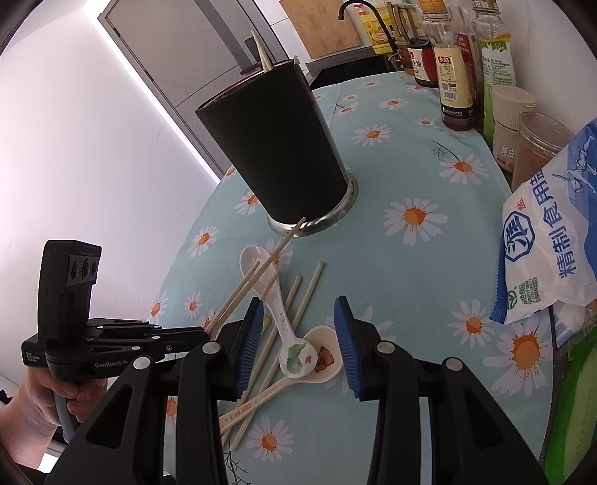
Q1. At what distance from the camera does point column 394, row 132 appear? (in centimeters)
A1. 30.8

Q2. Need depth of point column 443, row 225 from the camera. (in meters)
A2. 0.187

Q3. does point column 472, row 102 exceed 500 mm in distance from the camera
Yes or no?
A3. No

